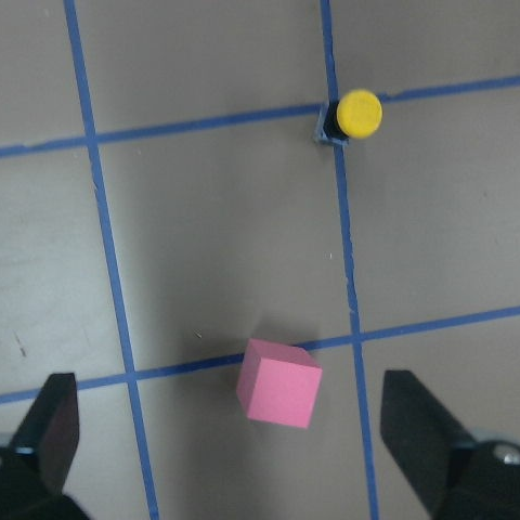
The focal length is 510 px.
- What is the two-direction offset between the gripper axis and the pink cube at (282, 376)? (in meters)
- 0.063 meters right and 0.129 meters down
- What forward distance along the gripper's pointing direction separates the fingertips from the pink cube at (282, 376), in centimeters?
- Approximately 28.2 centimeters
